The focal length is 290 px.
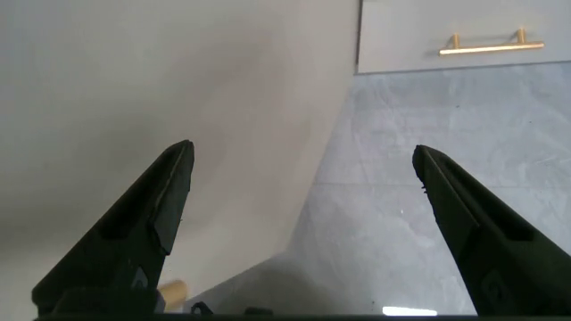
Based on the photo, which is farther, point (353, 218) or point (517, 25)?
point (353, 218)

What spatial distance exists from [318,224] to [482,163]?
14.76 inches

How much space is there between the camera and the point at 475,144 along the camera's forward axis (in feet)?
2.069

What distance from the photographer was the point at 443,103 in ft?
2.168

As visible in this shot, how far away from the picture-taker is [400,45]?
536 millimetres

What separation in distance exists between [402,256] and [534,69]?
0.495m

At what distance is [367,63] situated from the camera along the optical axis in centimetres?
59.7

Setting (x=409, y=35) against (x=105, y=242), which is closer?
(x=105, y=242)

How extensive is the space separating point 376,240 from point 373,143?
220 millimetres

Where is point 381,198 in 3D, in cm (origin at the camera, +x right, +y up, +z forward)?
(21.6, -8.5, 65.1)

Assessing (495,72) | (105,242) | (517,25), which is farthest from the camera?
(495,72)

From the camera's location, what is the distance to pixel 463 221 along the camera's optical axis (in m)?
0.088

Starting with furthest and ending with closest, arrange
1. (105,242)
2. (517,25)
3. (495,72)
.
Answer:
1. (495,72)
2. (517,25)
3. (105,242)

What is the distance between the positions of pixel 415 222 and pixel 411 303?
16.3cm

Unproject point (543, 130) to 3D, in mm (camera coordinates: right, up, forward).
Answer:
(541, 62, 603)

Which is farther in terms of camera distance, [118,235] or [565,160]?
[565,160]

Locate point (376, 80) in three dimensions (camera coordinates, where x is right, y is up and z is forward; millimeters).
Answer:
(223, 193, 703)

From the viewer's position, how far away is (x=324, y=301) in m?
0.628

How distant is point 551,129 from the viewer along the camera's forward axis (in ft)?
1.966

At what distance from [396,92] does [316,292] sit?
49.3cm

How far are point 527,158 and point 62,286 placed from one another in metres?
0.773

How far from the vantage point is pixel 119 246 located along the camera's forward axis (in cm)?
7.2

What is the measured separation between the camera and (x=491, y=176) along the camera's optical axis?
610mm
